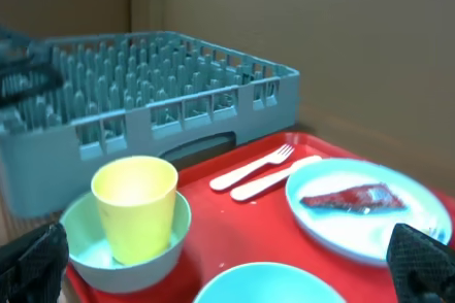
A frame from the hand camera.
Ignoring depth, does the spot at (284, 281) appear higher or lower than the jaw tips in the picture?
lower
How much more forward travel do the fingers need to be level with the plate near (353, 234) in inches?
8.1
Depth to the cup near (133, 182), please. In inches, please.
12.8
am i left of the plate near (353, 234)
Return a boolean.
true
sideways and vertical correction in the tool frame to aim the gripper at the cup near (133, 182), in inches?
left by 3.7, down by 4.9
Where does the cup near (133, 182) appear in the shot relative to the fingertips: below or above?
above
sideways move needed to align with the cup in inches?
left by 3.7
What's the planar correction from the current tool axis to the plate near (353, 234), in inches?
right by 5.3, down by 7.7
